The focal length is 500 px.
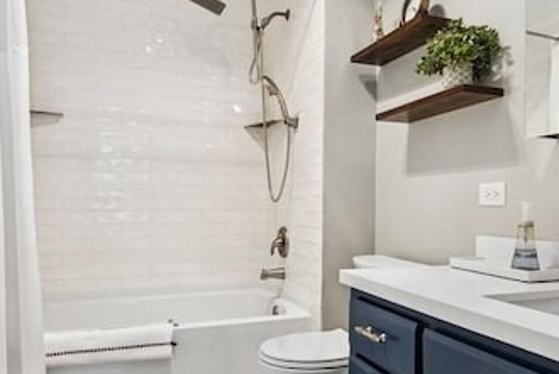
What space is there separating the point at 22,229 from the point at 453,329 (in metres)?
1.82

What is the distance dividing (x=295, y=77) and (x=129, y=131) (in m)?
1.15

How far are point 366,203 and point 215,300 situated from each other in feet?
4.13

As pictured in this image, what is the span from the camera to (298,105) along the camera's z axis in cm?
297

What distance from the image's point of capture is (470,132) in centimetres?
205

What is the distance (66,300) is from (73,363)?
2.85 feet

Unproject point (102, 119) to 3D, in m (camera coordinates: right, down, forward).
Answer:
(-1.12, -0.43, 3.29)

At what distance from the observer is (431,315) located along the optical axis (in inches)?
47.8

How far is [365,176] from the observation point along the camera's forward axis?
271 cm

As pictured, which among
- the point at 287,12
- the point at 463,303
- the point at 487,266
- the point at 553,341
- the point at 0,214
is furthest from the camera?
the point at 287,12

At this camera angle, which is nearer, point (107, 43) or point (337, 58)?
point (337, 58)

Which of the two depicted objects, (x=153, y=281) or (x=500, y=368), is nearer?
(x=500, y=368)

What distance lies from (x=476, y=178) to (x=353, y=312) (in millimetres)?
811

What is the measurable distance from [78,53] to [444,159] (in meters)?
2.38

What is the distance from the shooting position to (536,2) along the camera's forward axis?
5.45 feet

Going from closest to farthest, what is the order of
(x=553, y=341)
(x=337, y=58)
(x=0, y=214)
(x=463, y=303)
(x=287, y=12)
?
(x=553, y=341)
(x=463, y=303)
(x=0, y=214)
(x=337, y=58)
(x=287, y=12)

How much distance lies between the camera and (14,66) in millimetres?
2202

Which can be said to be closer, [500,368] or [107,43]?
[500,368]

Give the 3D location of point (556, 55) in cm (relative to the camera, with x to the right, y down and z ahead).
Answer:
(90, -43, 158)

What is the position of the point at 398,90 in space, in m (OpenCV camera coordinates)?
(0.62, -0.49, 2.55)

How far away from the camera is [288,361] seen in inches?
75.5

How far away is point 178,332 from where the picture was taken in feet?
8.03

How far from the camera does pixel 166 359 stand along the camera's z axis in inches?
95.3
